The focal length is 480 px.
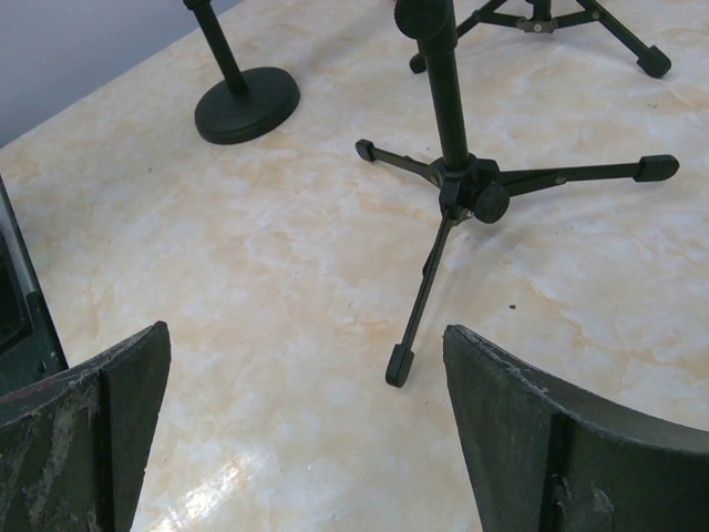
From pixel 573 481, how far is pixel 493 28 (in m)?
0.484

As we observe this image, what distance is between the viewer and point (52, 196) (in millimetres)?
474

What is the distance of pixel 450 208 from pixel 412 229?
0.179ft

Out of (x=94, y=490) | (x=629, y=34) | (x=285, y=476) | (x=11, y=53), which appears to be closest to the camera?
(x=94, y=490)

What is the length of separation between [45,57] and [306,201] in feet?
1.572

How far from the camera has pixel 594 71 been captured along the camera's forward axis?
1.302 feet

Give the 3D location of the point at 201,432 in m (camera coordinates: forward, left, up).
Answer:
(0.275, 0.091, -0.098)

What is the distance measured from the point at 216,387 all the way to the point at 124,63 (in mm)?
570

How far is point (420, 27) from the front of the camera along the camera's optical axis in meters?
0.212

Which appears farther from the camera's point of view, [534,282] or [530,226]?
[530,226]

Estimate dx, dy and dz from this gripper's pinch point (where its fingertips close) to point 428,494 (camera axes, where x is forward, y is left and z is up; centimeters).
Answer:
(8.3, -5.0, -8.8)

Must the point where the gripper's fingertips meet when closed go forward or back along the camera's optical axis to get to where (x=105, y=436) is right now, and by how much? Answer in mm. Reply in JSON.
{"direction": "back", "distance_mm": 50}

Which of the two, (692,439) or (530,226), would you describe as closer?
(692,439)

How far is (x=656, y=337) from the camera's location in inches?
10.04

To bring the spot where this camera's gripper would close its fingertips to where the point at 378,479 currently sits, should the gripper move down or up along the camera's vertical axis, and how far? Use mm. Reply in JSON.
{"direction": "down", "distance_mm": 85}

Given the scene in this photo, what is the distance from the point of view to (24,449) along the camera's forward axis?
7.0 cm

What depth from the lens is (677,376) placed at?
24.1 centimetres

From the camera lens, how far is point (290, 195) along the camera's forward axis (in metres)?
0.388

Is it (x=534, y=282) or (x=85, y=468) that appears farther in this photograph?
(x=534, y=282)

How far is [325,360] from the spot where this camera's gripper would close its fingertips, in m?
0.144

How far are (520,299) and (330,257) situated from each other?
0.415ft

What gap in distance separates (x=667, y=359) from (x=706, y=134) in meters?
0.175

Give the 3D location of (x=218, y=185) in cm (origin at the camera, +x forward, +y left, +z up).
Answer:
(41.9, 12.1, 7.1)

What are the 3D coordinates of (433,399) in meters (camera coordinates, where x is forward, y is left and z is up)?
(0.259, -0.042, -0.071)

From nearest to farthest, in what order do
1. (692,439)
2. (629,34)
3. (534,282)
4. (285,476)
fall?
(692,439) → (285,476) → (534,282) → (629,34)

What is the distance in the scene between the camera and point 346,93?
0.461 m

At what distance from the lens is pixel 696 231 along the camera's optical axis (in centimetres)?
28.8
